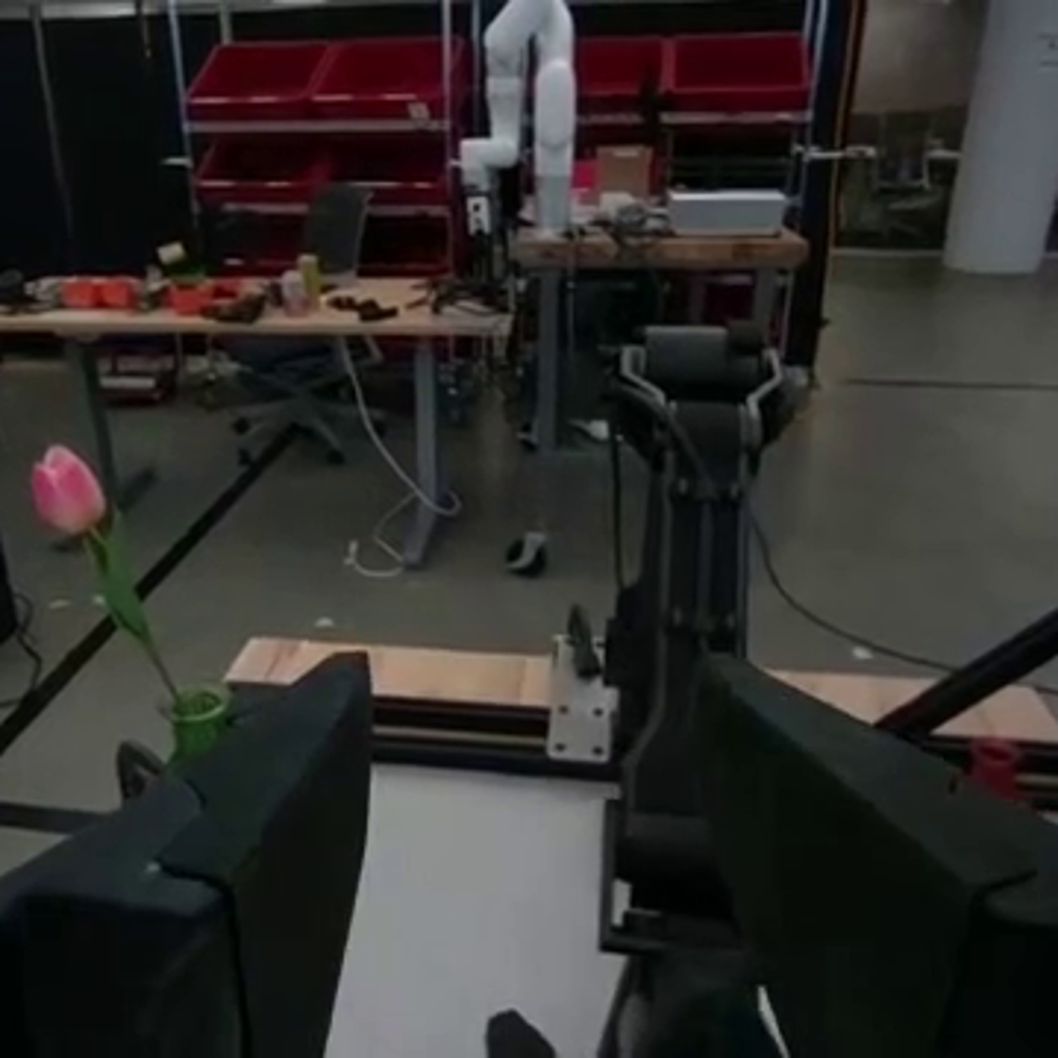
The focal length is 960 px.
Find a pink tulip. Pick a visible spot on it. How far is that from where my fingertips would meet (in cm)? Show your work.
Where the fingertips would meet: at (544, 704), depth ≈ 11.0 cm
Pink tulip: at (69, 495), depth ≈ 52.5 cm
Forward = object depth − fingertip depth = 52.5 − 11.0 = 41.5 cm
Right of the fingertips ≈ -22.4 cm
Down from the fingertips ≈ -4.3 cm
Distance = √(forward² + right² + down²) = √(41.5² + (-22.4)² + (-4.3)²) = 47.4 cm
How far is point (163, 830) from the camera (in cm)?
6.5
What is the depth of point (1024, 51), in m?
4.957
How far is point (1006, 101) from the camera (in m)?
5.044
